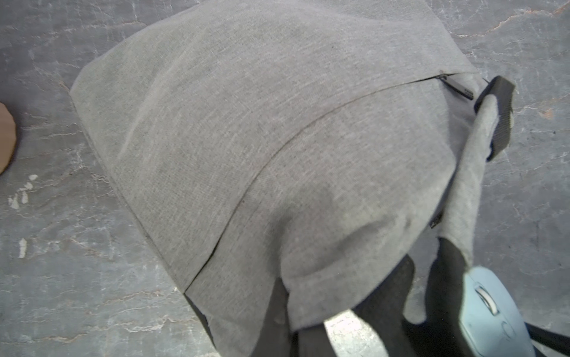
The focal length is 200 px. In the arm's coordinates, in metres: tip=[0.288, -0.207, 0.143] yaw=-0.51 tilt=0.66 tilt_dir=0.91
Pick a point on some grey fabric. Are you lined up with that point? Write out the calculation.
Grey fabric: pixel (278, 156)
Spot straight below the gripper: (272, 247)
Gap right in the image ≈ -0.005 m (measured parallel to the ground, though from here the point appears right of the landing spot)
Gap up in the image ≈ 0.059 m
Image right, in the arm's axes = (cos(yaw), sin(yaw)) = (cos(-0.51), sin(-0.51)) = (0.873, -0.488)
Image up, in the arm's axes = (-sin(yaw), cos(yaw)) = (0.488, 0.873)
Move = gap right · image right + gap up · image up = -0.005 · (0.873, -0.488) + 0.059 · (0.488, 0.873) = (0.024, 0.054) m
Target = tip + move = (0.288, -0.207) + (0.024, 0.054) = (0.312, -0.153) m
Distance to move = √(0.024² + 0.054²) = 0.059 m
Lined up (within 0.02 m)? 0.059 ≥ 0.02, so no
